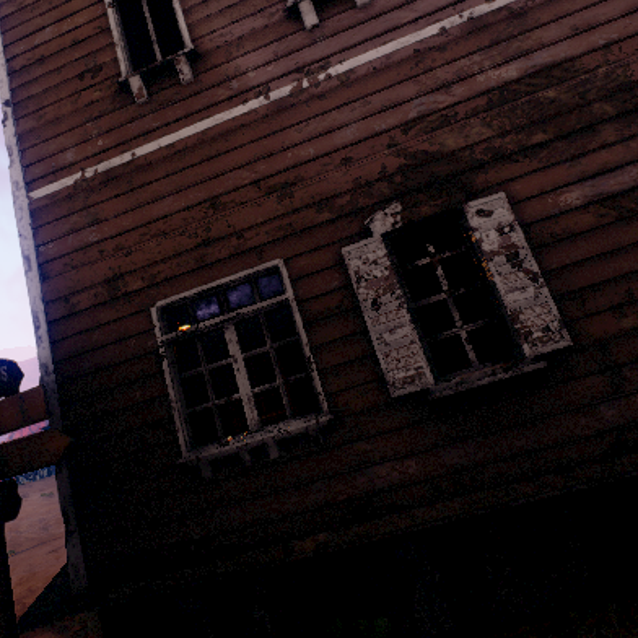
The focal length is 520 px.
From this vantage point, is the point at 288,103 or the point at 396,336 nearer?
the point at 396,336

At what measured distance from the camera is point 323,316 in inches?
188

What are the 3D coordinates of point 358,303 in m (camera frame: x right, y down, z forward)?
(0.34, -0.16, 4.73)

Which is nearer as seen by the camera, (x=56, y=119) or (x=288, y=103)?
(x=288, y=103)

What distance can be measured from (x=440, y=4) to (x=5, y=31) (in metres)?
5.20

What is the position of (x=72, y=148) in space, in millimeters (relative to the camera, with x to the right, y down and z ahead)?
(-2776, -1908, 5441)

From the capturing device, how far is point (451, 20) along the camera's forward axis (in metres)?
4.79

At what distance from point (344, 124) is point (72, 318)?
3393mm

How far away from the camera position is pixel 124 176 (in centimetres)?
529

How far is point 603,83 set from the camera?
4519 mm

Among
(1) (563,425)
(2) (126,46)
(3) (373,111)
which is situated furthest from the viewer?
(2) (126,46)

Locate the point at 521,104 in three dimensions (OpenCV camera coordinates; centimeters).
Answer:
(181, -194, 462)

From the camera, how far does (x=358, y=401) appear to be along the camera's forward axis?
15.3ft

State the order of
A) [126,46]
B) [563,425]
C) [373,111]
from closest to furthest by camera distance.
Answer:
[563,425], [373,111], [126,46]

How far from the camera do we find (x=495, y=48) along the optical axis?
4.72m

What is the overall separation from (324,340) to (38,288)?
311cm

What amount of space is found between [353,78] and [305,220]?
4.95 feet

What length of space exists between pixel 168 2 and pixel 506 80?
12.9 ft

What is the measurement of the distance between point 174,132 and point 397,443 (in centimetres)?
374

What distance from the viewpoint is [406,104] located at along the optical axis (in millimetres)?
4826

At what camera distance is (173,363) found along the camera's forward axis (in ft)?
16.5

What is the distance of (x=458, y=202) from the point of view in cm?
461

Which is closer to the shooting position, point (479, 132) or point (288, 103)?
point (479, 132)
